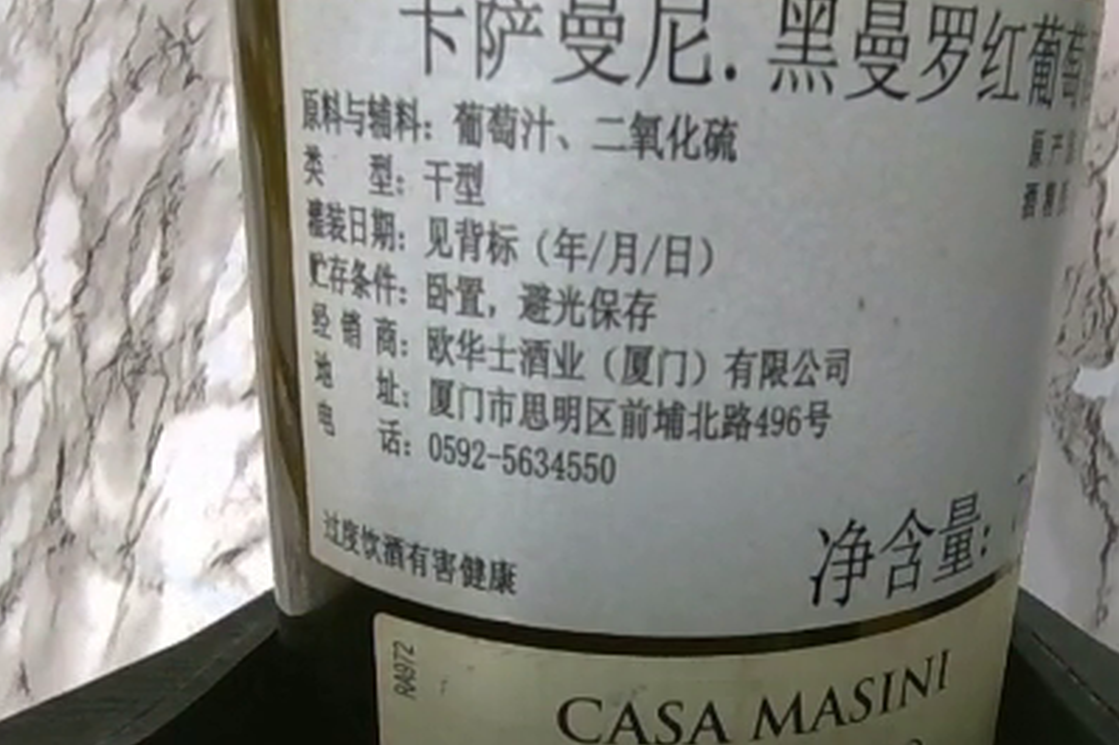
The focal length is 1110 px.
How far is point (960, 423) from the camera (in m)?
0.082
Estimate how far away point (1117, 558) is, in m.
0.195
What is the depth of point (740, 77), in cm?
6.7
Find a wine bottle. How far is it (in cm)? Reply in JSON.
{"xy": [664, 77], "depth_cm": 6.6}
